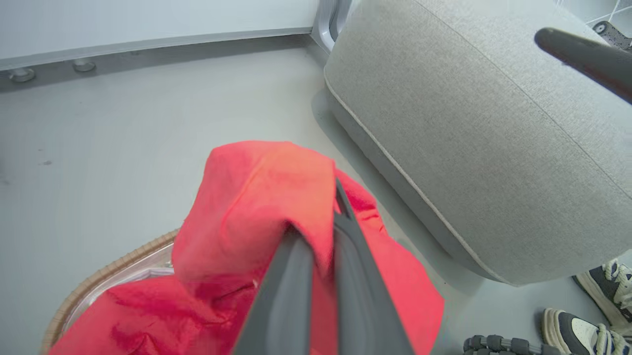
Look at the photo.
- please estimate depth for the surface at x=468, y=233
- It's 15.8 inches away.
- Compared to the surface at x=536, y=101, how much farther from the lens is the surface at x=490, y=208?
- 2.2 inches behind.
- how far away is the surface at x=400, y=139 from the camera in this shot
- Looks like 16.9 inches.
